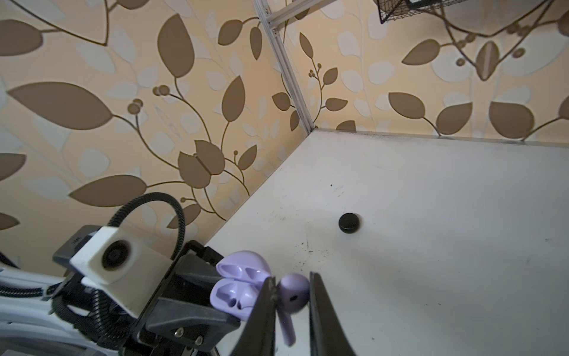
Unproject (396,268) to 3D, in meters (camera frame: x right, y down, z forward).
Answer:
(0.196, 0.169, 0.377)

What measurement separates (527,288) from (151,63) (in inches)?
34.72

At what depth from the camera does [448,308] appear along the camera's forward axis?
0.309 meters

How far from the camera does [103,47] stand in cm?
47.9

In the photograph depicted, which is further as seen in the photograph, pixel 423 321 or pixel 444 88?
pixel 444 88

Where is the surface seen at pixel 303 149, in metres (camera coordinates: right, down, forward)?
(0.047, -0.090, 0.825)

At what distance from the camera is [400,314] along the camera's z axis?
328 millimetres

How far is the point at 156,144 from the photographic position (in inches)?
22.95

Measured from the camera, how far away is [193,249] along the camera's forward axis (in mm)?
228

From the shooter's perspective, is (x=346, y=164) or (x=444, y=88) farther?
(x=346, y=164)

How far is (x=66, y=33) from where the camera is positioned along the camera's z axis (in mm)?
438

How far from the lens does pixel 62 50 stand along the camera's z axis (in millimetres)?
439

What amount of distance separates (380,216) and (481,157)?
0.268 metres

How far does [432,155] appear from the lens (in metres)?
0.530

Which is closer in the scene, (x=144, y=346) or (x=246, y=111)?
(x=144, y=346)

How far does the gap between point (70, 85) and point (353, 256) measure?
0.728m

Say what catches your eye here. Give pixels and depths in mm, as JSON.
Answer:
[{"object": "tiny lavender stemmed earbud", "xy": [292, 293], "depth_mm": 90}]

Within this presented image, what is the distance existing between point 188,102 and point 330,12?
0.489 m
